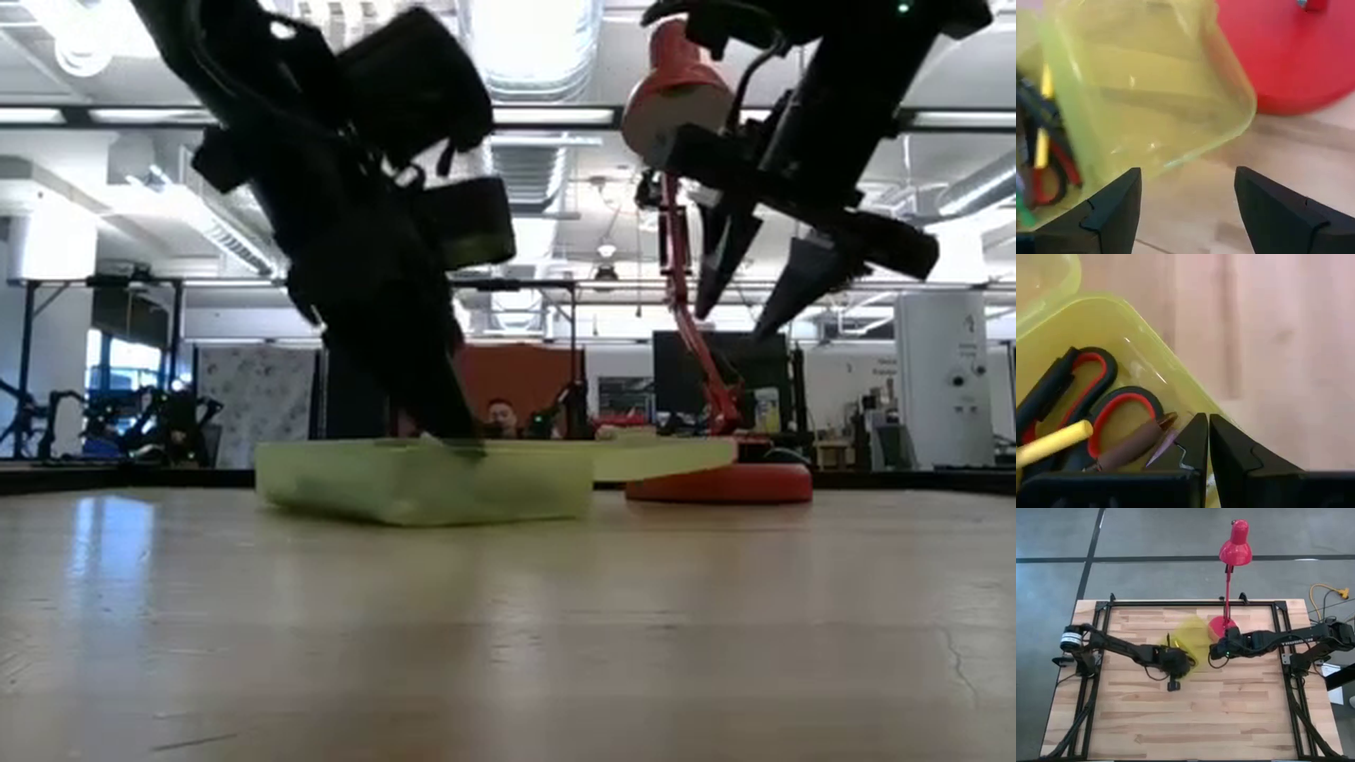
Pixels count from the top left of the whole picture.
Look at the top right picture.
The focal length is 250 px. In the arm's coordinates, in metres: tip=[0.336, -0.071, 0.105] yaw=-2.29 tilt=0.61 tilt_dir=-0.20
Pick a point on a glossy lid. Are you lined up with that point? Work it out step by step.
Glossy lid: pixel (1148, 77)
Spot straight below the gripper: (1225, 181)
Gap right in the picture ≈ -0.072 m
Gap up in the picture ≈ 0.102 m
Picture right, in the arm's axes = (cos(yaw), sin(yaw)) = (cos(-2.29), sin(-2.29)) = (-0.659, -0.752)
Picture up, in the arm's axes = (-sin(yaw), cos(yaw)) = (0.752, -0.659)
Move = gap right × picture right + gap up × picture up = -0.072 × (-0.659, -0.752) + 0.102 × (0.752, -0.659) = (0.124, -0.013) m
Target = tip + move = (0.336, -0.071) + (0.124, -0.013) = (0.460, -0.084) m
Distance to move = √(0.124² + (-0.013)²) = 0.125 m
Lined up (within 0.02 m)? 0.125 ≥ 0.02, so no
